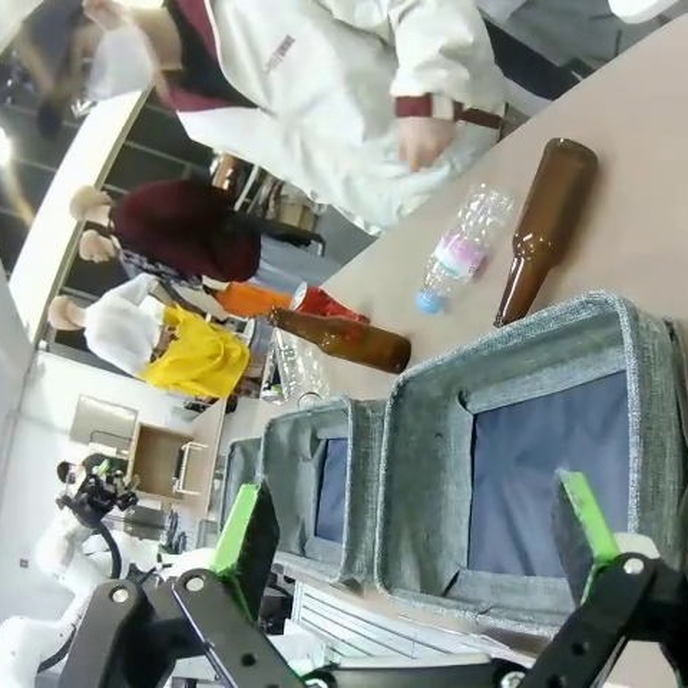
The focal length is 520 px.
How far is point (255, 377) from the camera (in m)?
2.73
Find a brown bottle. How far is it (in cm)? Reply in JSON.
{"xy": [559, 192], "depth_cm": 46.0}
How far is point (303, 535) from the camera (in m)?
0.80
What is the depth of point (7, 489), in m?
4.15
